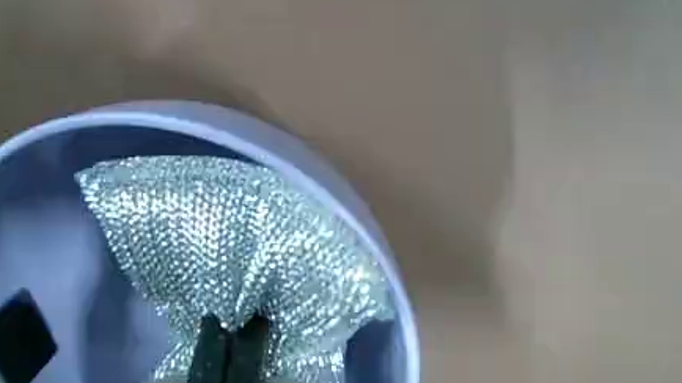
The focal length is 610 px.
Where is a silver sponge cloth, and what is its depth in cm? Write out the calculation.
Pixel: (211, 233)
Edges: (112, 252), (390, 305)
Size in pixels = √((390 - 112)² + (305 - 252)²) = 283 px
Actual size ≈ 7.6 cm
Depth = focal length · actual size / size in pixels = 610 · 7.6 / 283 = 16.4 cm
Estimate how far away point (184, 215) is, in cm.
16.2
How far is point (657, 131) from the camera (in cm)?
17.7
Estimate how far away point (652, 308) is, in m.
0.201
